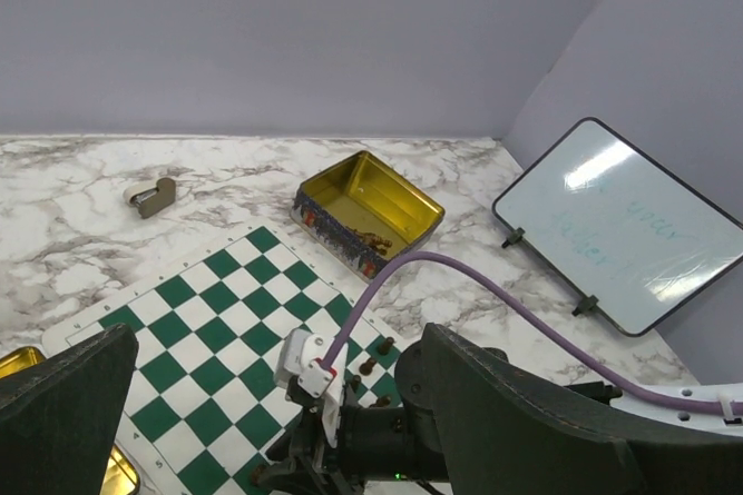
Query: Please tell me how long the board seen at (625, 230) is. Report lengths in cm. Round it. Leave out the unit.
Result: 30
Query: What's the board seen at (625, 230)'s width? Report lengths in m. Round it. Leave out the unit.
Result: 0.21
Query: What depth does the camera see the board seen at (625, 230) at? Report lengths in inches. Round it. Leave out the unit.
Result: 29
